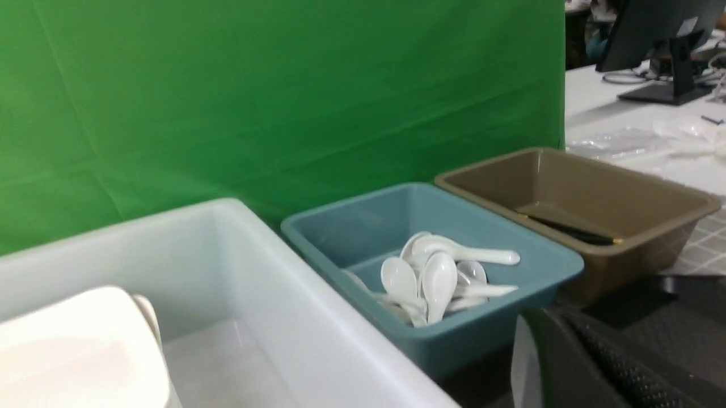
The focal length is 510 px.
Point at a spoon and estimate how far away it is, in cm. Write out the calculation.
Location: (439, 273)
Endpoints: (422, 289), (455, 287)
Apparent size = √((455 - 422)² + (289 - 287)²) = 33 px
Real size ≈ 3.9 cm
Distance from the camera = focal length · real size / apparent size = 510 · 3.9 / 33 = 60.3 cm
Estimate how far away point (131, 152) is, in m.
0.561
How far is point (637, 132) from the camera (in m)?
1.166
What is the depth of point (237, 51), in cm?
57.8
